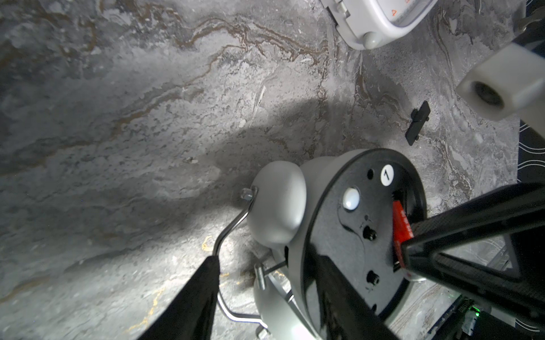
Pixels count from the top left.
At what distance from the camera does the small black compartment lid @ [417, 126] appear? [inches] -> About 8.8 in.
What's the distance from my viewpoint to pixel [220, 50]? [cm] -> That's 12.1 cm.
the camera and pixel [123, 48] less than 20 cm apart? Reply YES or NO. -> YES
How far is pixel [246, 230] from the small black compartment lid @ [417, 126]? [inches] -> It comes to 8.9 in.
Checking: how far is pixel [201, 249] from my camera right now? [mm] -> 125 mm, roughly.
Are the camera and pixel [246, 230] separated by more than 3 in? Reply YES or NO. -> YES
